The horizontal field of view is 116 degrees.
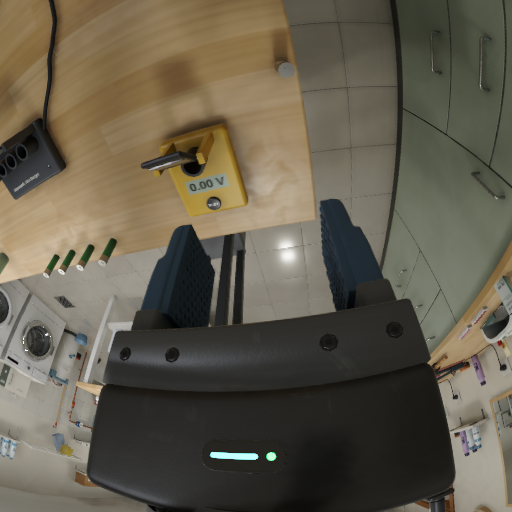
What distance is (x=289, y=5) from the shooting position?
2.083 feet

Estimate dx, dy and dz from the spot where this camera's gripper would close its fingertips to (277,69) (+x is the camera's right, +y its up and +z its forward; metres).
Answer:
(0.016, 0.151, 0.045)

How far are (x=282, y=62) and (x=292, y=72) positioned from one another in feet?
0.049

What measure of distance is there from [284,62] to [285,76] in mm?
13

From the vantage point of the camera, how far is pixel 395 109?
928 millimetres

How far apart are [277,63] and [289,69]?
2.9 cm

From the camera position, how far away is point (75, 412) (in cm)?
258.7

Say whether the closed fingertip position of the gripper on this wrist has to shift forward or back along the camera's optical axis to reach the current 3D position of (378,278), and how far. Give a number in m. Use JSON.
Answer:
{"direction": "back", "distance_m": 0.055}

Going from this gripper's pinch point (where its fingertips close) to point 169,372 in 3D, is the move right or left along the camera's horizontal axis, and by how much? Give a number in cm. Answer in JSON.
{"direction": "left", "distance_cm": 2.7}

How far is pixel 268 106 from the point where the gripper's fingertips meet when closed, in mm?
182

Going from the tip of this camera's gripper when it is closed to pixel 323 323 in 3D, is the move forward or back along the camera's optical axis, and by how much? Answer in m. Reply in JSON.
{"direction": "back", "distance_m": 0.068}

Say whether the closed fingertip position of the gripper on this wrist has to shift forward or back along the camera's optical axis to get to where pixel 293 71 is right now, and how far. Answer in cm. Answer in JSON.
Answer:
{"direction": "forward", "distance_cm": 3.9}

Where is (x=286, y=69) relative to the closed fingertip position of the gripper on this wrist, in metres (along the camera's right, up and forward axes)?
(0.022, 0.145, 0.037)

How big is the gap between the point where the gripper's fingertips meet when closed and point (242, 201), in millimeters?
180

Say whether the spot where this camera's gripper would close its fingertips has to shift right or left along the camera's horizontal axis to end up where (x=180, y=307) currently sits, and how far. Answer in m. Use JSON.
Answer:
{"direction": "left", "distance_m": 0.033}

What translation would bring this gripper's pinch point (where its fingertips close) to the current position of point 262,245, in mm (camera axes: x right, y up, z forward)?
(37, 56, 1433)

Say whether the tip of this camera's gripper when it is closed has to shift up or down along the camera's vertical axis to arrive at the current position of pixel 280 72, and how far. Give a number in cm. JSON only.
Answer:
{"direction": "up", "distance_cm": 14.3}

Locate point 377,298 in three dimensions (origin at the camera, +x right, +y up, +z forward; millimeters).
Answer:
(37, -13, 70)

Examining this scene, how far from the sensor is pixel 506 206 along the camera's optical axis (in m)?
0.416

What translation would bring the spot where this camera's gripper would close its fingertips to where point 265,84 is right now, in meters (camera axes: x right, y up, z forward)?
(0.007, 0.166, 0.087)
